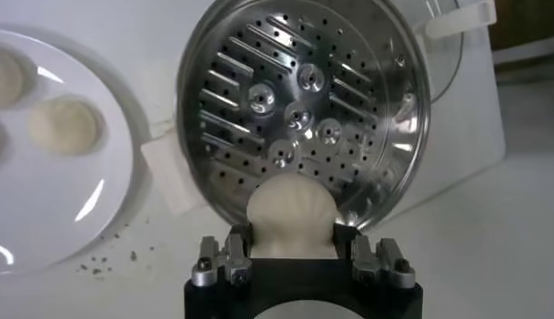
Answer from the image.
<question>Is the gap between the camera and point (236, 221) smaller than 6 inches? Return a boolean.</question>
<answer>False</answer>
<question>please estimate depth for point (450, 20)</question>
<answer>Point (450, 20) sits about 555 millimetres away.</answer>
